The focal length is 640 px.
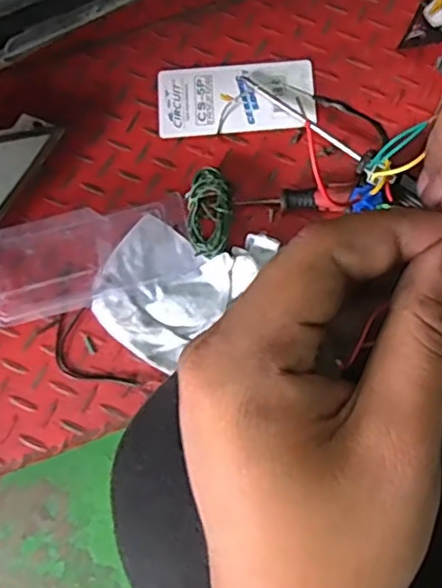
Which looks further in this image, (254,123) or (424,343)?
(254,123)

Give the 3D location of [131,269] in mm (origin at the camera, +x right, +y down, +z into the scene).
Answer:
(-74, -25, 587)

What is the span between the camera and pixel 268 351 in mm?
167

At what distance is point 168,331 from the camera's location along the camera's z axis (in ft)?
1.862

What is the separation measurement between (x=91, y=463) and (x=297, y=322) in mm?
610

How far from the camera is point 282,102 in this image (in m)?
0.592

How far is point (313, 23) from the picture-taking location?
1.991 feet

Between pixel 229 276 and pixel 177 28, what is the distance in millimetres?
262

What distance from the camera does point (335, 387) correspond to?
6.96 inches

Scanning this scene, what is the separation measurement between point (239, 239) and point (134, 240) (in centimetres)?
9.3

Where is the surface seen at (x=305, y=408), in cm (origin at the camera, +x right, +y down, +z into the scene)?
(2.2, 2.9, 16.7)

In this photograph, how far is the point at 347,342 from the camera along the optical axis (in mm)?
210

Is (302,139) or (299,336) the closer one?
(299,336)

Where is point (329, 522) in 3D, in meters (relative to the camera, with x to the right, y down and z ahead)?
(0.028, 0.057, 0.167)

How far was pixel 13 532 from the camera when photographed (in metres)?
0.734

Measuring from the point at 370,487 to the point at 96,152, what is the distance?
515 mm

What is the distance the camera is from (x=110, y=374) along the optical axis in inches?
23.07

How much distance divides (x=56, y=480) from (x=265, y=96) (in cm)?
45.2

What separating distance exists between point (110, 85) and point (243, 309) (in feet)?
1.679

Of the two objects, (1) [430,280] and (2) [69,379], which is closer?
(1) [430,280]

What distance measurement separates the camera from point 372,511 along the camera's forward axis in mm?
167
